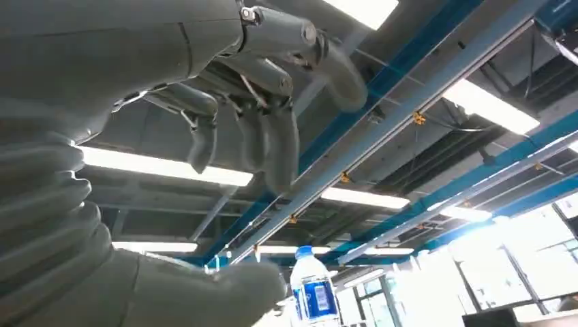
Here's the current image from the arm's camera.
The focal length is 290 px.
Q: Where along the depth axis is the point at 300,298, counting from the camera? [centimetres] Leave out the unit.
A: 45.1
